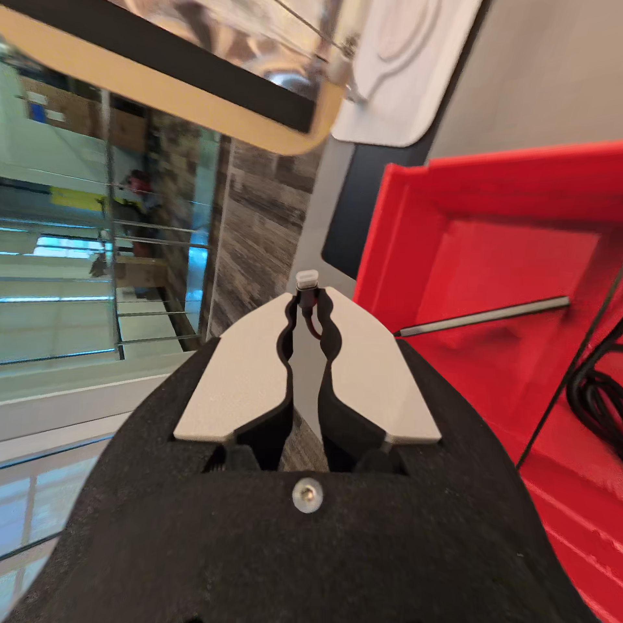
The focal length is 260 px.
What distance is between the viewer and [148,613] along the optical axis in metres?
0.037

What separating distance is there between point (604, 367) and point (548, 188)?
13.7 cm

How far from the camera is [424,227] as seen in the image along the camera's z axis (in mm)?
253

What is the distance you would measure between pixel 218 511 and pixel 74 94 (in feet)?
19.970

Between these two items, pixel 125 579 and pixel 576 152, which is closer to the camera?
pixel 125 579

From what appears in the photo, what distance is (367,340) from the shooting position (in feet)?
0.308

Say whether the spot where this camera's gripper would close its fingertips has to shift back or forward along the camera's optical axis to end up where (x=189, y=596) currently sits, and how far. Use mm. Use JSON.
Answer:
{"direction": "back", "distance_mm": 106}

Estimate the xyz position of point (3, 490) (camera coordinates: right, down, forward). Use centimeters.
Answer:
(-235.4, 136.5, 199.7)

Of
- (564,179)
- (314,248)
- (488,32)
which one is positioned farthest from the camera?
(314,248)

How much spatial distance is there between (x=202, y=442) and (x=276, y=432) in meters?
0.019

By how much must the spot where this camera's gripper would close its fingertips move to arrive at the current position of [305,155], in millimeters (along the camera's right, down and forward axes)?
(-32, -917, 1408)

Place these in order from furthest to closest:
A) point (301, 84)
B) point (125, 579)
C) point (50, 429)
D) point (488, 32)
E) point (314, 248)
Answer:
point (50, 429) → point (314, 248) → point (488, 32) → point (301, 84) → point (125, 579)

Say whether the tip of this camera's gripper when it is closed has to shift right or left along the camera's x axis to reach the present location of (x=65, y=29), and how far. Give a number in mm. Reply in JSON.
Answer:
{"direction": "left", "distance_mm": 147}

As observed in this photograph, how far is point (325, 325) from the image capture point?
0.344 feet

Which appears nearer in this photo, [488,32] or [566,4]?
[566,4]

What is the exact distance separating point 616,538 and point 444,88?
1.247 feet

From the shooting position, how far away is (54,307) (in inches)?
156.02

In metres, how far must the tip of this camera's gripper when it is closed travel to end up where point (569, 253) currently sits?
0.213

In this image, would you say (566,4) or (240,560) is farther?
(566,4)

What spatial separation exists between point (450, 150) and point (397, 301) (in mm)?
163

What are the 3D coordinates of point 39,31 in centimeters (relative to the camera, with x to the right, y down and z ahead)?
(-16.1, -16.6, 15.5)

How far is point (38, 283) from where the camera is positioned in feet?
14.123

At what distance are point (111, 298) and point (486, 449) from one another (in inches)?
131.41

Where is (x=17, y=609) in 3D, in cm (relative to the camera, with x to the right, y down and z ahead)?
(-4.5, 4.6, 4.0)

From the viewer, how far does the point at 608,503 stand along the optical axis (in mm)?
179

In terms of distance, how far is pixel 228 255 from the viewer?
2511mm

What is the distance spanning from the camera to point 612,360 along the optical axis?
186mm
